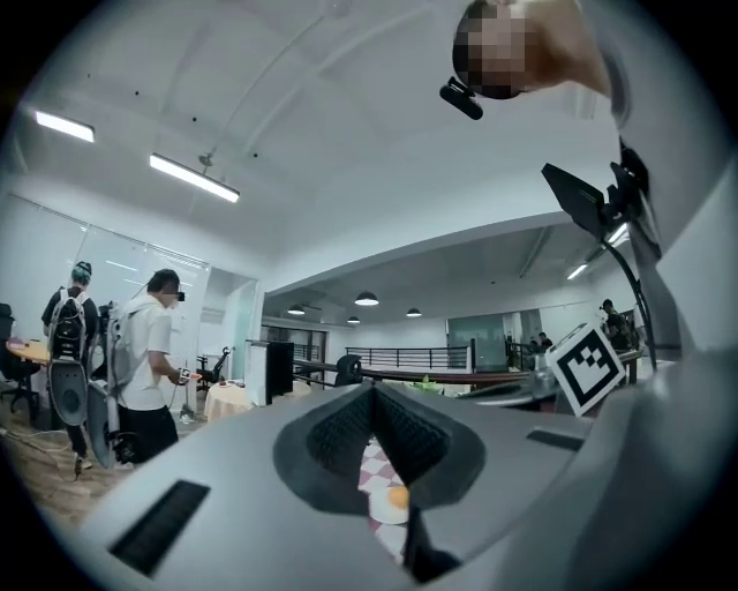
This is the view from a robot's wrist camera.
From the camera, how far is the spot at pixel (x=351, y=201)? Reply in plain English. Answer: The camera's distance to the spot at pixel (x=351, y=201) comes out to 223 cm.
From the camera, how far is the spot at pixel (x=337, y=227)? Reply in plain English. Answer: The camera's distance to the spot at pixel (x=337, y=227) comes out to 227 cm.
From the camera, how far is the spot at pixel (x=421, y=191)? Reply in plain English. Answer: The camera's distance to the spot at pixel (x=421, y=191) comes out to 165 cm.
